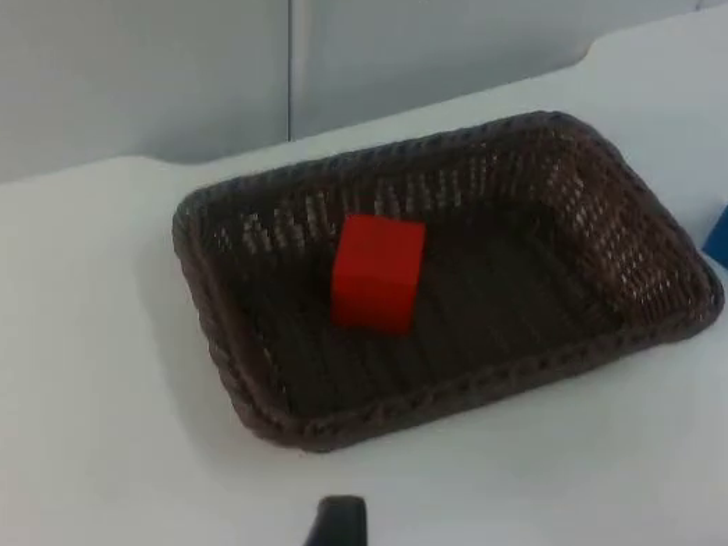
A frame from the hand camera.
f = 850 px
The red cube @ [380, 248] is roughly 4.7 cm across.
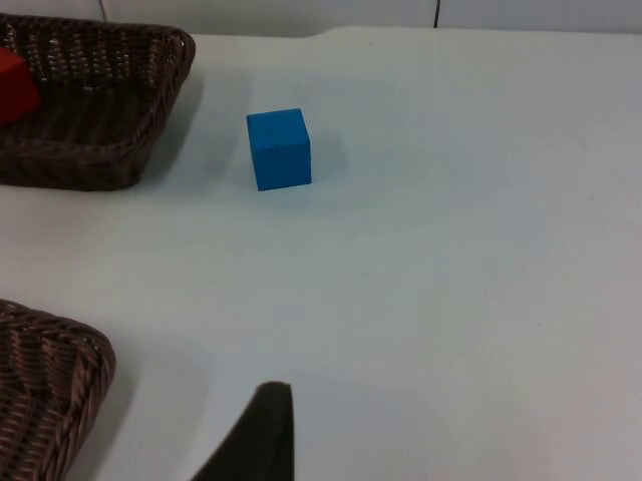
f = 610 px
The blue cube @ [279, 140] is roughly 4.9 cm across.
